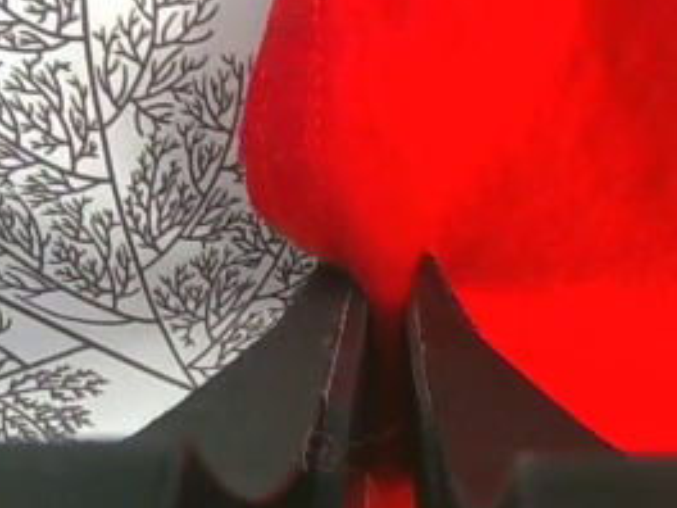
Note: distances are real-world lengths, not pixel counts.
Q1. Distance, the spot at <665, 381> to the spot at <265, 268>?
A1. 7.1 cm

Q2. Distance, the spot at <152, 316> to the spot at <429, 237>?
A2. 4.1 cm

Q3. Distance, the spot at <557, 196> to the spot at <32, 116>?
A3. 7.5 cm

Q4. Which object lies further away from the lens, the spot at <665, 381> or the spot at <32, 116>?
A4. the spot at <665, 381>

